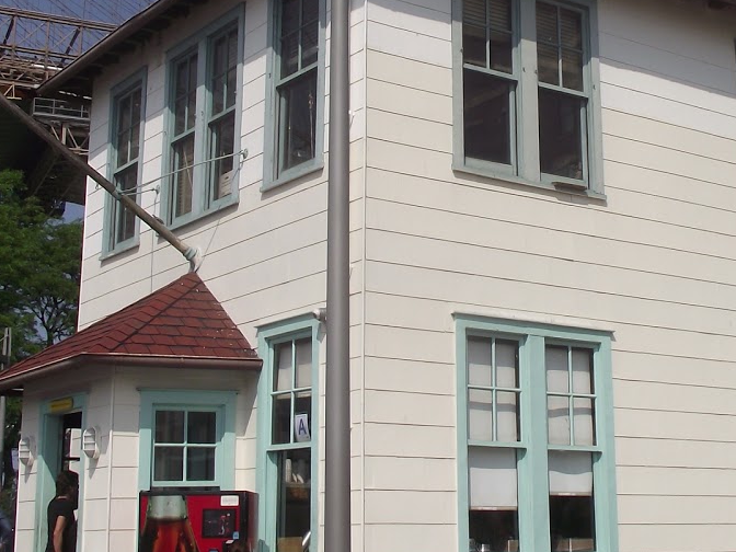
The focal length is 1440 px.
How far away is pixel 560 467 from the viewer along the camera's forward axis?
531 inches

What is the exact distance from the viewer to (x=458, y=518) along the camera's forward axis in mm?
12663

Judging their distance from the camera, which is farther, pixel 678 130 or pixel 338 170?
pixel 678 130

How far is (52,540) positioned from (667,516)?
611 cm

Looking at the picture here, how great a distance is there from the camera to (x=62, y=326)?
47053 millimetres

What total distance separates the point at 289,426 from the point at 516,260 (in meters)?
2.59

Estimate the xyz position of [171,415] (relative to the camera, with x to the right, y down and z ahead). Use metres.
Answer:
(-1.85, 1.31, 14.05)

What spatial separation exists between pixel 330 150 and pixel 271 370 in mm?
5121

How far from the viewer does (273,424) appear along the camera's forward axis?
13.5 m

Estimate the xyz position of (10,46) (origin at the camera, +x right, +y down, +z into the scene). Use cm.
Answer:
(-1366, -884, 5603)

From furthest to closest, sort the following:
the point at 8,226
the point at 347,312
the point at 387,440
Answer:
the point at 8,226
the point at 387,440
the point at 347,312

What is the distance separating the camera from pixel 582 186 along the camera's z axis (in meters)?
14.2

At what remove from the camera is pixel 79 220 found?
181 feet

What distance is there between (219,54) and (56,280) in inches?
1163

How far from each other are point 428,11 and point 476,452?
13.5ft

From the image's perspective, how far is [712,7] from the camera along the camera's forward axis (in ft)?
51.6

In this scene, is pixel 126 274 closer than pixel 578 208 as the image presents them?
No

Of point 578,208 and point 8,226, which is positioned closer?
point 578,208

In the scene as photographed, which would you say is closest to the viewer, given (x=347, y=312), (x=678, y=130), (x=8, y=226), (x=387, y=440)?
(x=347, y=312)

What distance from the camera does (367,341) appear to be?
12452 mm

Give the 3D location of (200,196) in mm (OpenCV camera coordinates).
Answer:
(-1784, -864, 15660)

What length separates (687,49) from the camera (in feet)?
50.7

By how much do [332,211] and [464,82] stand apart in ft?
17.0
